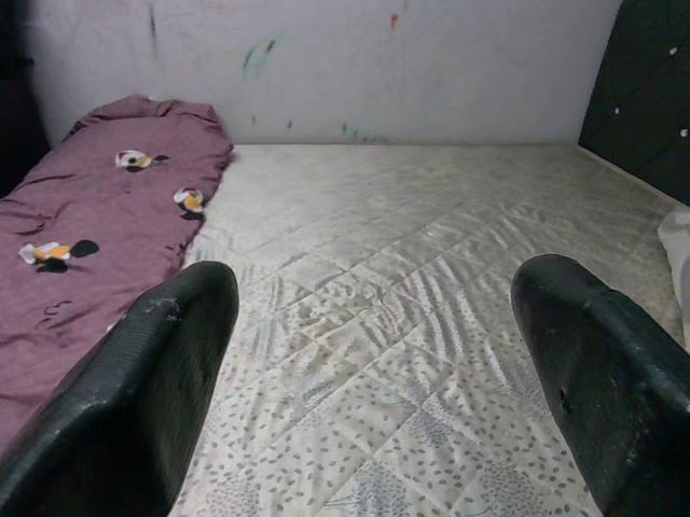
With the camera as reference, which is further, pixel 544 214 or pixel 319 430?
pixel 544 214

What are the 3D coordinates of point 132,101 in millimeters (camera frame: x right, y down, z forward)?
(-635, -462, 1285)

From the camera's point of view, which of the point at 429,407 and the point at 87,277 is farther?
the point at 87,277

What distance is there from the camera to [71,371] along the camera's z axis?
0.207 ft

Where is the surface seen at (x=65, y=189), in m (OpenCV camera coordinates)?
(-0.648, -0.160, 1.002)

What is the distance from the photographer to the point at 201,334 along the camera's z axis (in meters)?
0.082

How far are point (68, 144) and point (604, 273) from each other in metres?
1.309

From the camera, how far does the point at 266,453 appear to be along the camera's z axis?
487 millimetres

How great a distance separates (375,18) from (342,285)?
0.915 meters

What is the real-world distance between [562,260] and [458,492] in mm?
440

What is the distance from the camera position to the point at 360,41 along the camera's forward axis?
130.7cm

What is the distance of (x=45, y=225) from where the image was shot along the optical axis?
0.879 meters

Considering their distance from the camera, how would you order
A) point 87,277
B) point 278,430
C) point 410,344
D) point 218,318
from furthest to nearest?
point 87,277
point 410,344
point 278,430
point 218,318

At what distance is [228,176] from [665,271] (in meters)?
1.018

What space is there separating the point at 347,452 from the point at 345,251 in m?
0.437

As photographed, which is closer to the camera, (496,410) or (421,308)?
(496,410)

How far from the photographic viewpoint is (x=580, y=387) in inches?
2.97

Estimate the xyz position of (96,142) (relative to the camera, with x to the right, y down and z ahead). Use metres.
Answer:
(-0.669, -0.309, 1.163)

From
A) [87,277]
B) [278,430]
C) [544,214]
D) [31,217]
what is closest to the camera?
[278,430]

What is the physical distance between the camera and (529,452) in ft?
1.629

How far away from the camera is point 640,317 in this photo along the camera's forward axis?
0.068 metres

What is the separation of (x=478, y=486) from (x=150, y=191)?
887 mm

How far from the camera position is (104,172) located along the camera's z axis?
1079 mm
